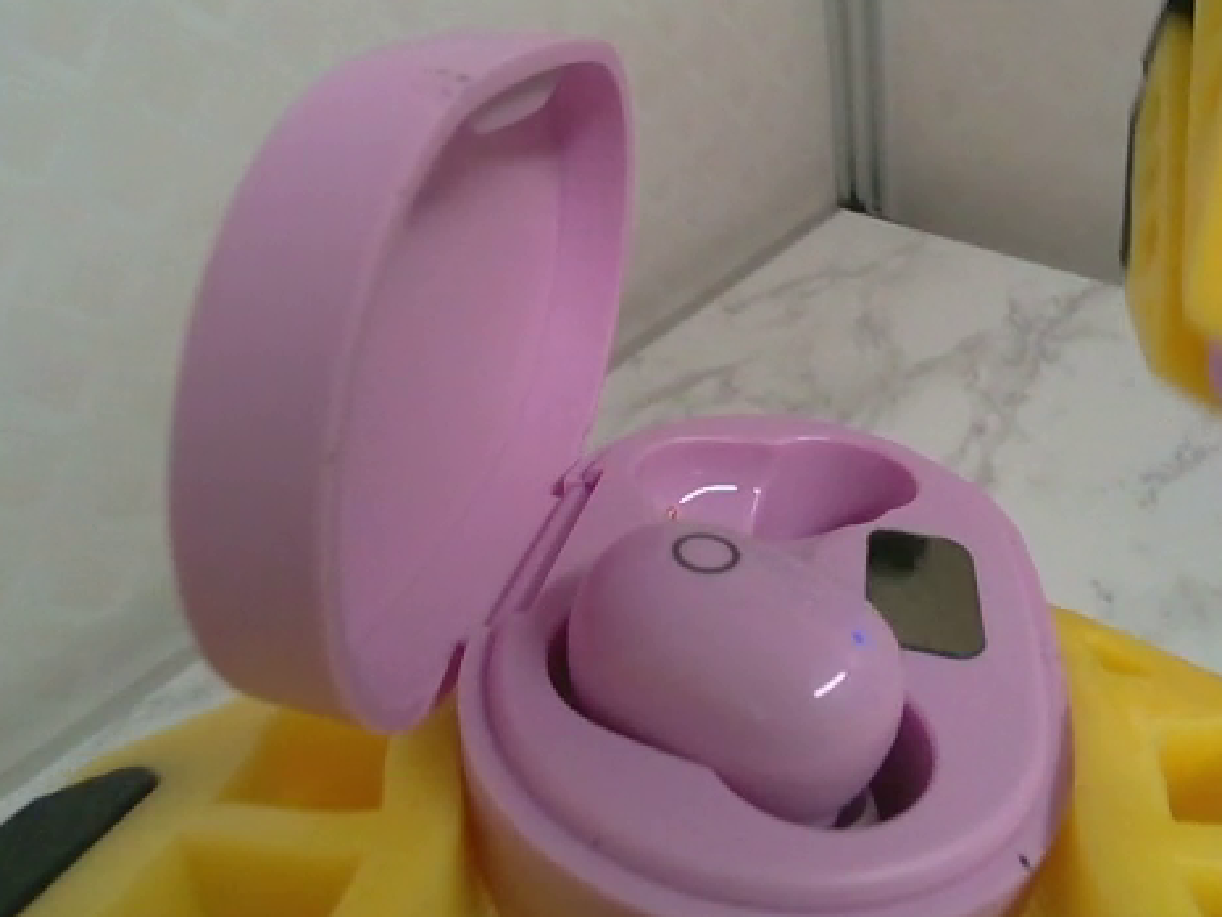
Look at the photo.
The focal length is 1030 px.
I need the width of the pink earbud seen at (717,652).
0.5 inches
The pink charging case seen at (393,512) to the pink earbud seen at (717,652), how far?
1.1 inches
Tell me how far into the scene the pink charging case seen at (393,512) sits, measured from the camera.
2.8 inches
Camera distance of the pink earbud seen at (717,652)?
2.2 inches
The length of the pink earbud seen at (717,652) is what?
0.8 inches
